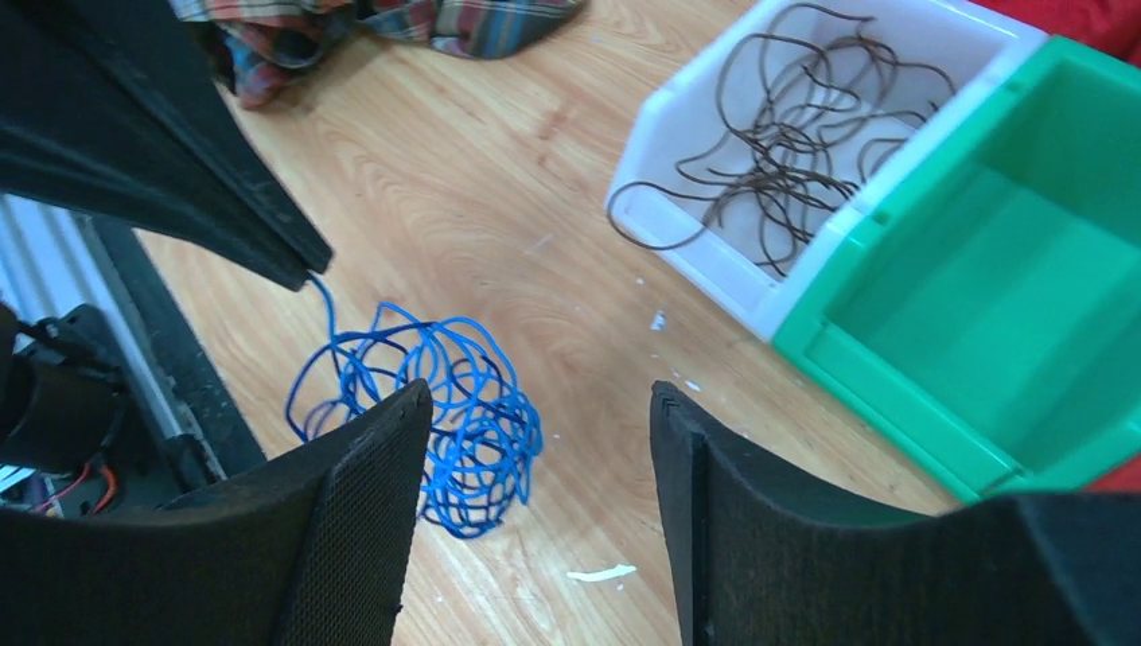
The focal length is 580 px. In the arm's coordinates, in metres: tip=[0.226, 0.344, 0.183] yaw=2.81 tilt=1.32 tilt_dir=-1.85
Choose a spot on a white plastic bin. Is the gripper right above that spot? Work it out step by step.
White plastic bin: at (953, 34)
Spot straight below the gripper: (622, 496)
Offset right in the picture ≈ 0.183 m
Offset up in the picture ≈ 0.203 m
Picture right, in the arm's axes = (cos(yaw), sin(yaw)) = (cos(2.81), sin(2.81)) = (-0.946, 0.326)
Picture up, in the arm's axes = (-sin(yaw), cos(yaw)) = (-0.326, -0.946)
Move = offset right × picture right + offset up × picture up = 0.183 × (-0.946, 0.326) + 0.203 × (-0.326, -0.946) = (-0.239, -0.132) m
Target = tip + move = (0.226, 0.344) + (-0.239, -0.132) = (-0.013, 0.212) m
Length of the move = √((-0.239)² + (-0.132)²) = 0.273 m
Lined up (within 0.02 m)? 0.273 ≥ 0.02, so no
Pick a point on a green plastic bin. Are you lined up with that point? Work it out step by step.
Green plastic bin: at (961, 326)
Spot straight below the gripper: (622, 496)
Offset right in the picture ≈ 0.179 m
Offset up in the picture ≈ 0.077 m
Picture right, in the arm's axes = (cos(yaw), sin(yaw)) = (cos(2.81), sin(2.81)) = (-0.946, 0.326)
Picture up, in the arm's axes = (-sin(yaw), cos(yaw)) = (-0.326, -0.946)
Move = offset right × picture right + offset up × picture up = 0.179 × (-0.946, 0.326) + 0.077 × (-0.326, -0.946) = (-0.194, -0.014) m
Target = tip + move = (0.226, 0.344) + (-0.194, -0.014) = (0.032, 0.330) m
Length of the move = √((-0.194)² + (-0.014)²) = 0.195 m
Lined up (within 0.02 m)? 0.195 ≥ 0.02, so no
